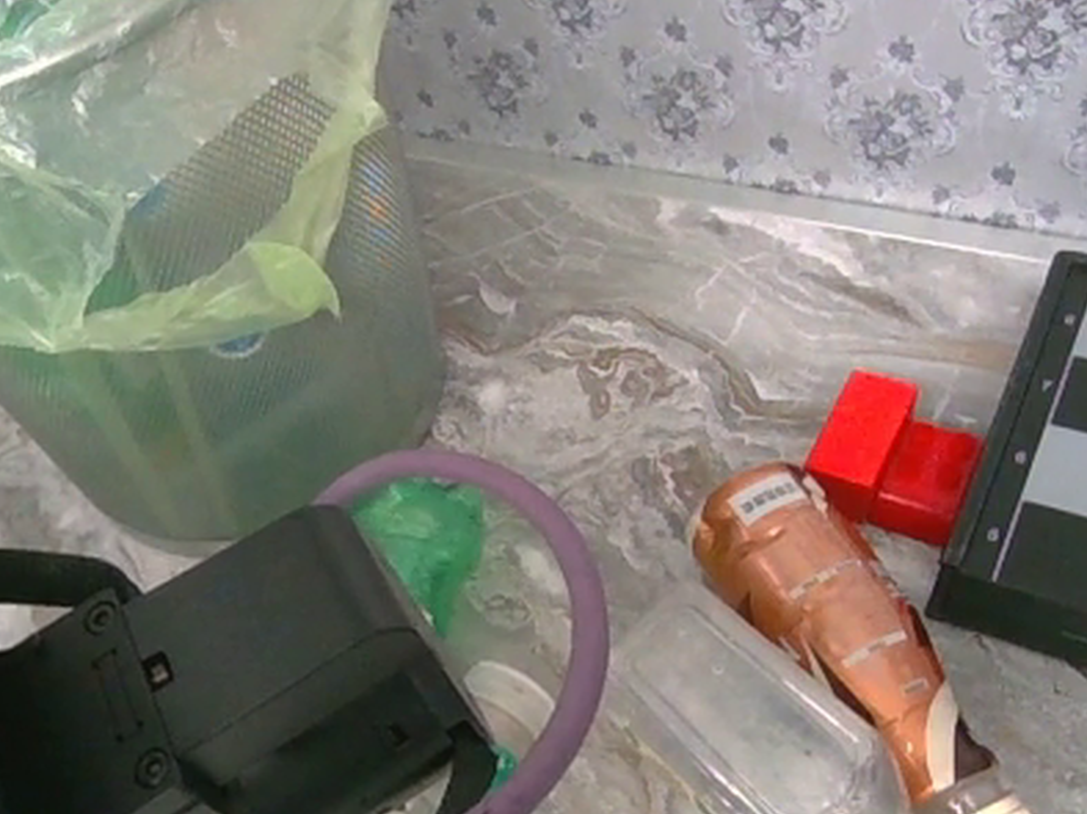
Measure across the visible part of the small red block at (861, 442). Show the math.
True size ≈ 2.9 cm
Endpoints: (824, 427), (890, 455)
Size in pixels = √((890 − 824)² + (455 − 427)²) = 72 px
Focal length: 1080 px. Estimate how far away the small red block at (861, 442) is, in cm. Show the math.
Distance from the camera = focal length × true size ÷ size in pixels = 1080 × 2.9 ÷ 72 = 43.5 cm
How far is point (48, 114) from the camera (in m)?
0.301
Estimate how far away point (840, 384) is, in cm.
51.8
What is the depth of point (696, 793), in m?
0.377
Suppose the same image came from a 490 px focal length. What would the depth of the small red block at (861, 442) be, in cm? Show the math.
Distance from the camera = focal length × true size ÷ size in pixels = 490 × 2.9 ÷ 72 = 19.7 cm
